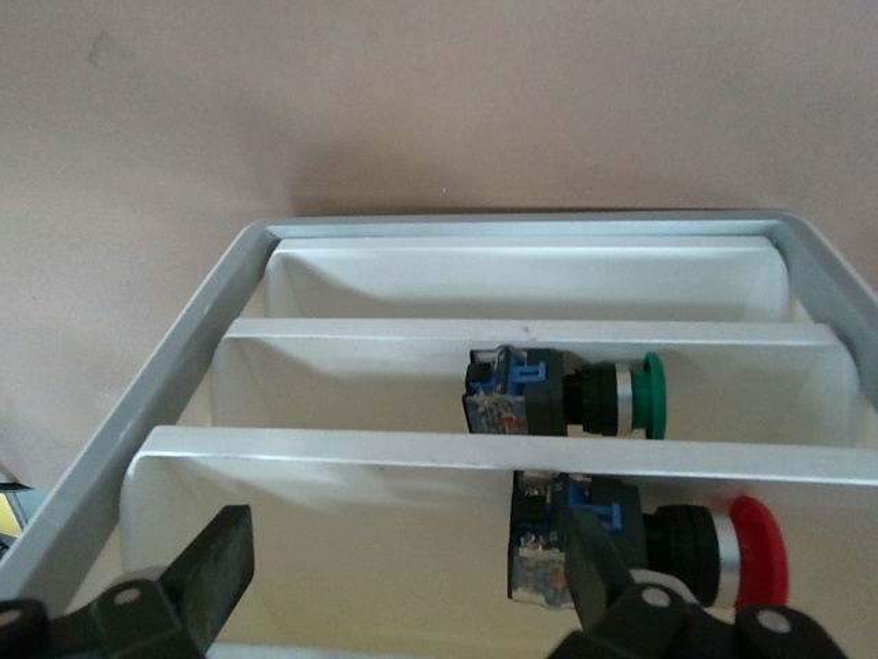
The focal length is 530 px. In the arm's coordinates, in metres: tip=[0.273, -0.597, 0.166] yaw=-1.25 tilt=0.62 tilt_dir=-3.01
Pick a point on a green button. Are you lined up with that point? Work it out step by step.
Green button: pixel (576, 396)
Where the gripper would land if it went straight down: (417, 498)
Offset right in the picture: about 0.055 m
Offset up in the picture: about 0.001 m
Picture right, in the arm's axes = (cos(yaw), sin(yaw)) = (cos(-1.25), sin(-1.25)) = (0.315, -0.949)
Picture up, in the arm's axes = (-sin(yaw), cos(yaw)) = (0.949, 0.315)
Move = offset right * picture right + offset up * picture up = 0.055 * (0.315, -0.949) + 0.001 * (0.949, 0.315) = (0.018, -0.052) m
Goal = tip + move = (0.273, -0.597) + (0.018, -0.052) = (0.291, -0.649) m
Length of the move = sqrt(0.018^2 + (-0.052)^2) = 0.055 m
Lined up (within 0.02 m)? 0.055 >= 0.02, so no
